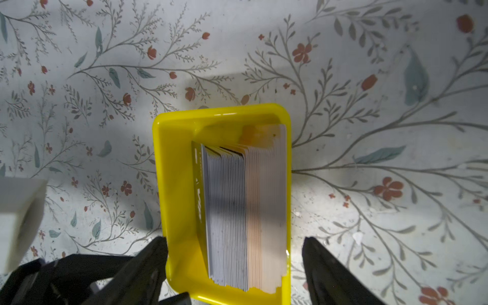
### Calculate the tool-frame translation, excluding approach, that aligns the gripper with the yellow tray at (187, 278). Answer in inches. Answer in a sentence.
Shift 1.5 inches to the left and 2.4 inches down.

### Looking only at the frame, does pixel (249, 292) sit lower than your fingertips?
Yes.

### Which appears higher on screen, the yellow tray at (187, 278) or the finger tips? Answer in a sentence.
The finger tips are higher in the image.

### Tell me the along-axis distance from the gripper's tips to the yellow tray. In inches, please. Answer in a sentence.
I'd say 0.6 inches.

